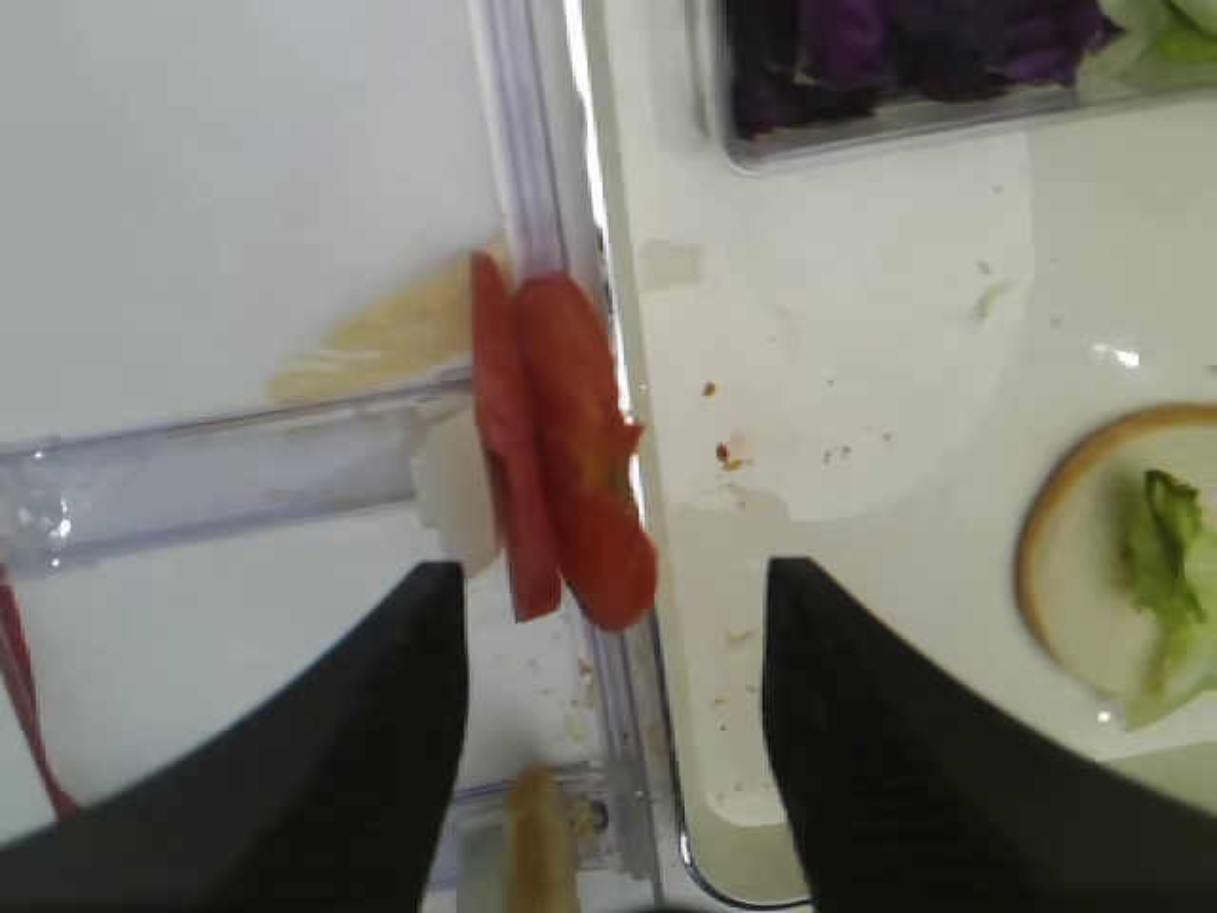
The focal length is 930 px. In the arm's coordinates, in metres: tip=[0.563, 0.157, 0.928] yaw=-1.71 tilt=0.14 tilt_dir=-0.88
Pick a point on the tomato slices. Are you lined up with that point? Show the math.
Tomato slices: at (561, 453)
Going straight down, the gripper lands at: (569, 420)
Offset right in the picture ≈ -0.002 m
Offset up in the picture ≈ -0.009 m
Picture right, in the arm's axes = (cos(yaw), sin(yaw)) = (cos(-1.71), sin(-1.71)) = (-0.139, -0.990)
Picture up, in the arm's axes = (-sin(yaw), cos(yaw)) = (0.990, -0.139)
Move = offset right × picture right + offset up × picture up = -0.002 × (-0.139, -0.990) + (-0.009) × (0.990, -0.139) = (-0.009, 0.003) m
Goal = tip + move = (0.563, 0.157) + (-0.009, 0.003) = (0.554, 0.160) m
Length of the move = √((-0.009)² + 0.003²) = 0.009 m
Lined up (within 0.02 m)? 0.009 < 0.02, so yes
